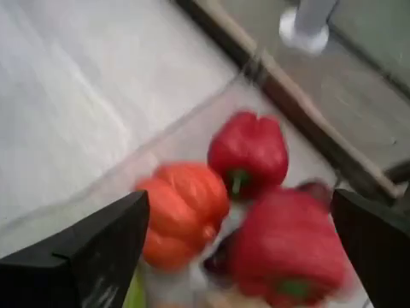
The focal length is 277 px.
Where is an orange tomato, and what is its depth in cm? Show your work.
Location: (182, 210)
Opposite edges: (179, 161), (189, 263)
Apparent size = √((189 − 179)² + (263 − 161)²) = 102 px
Physical size ≈ 7.4 cm
Depth = focal length × physical size / apparent size = 277 × 7.4 / 102 = 20.1 cm
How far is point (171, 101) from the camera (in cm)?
30.1
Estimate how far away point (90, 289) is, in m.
0.066
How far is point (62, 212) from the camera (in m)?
0.240
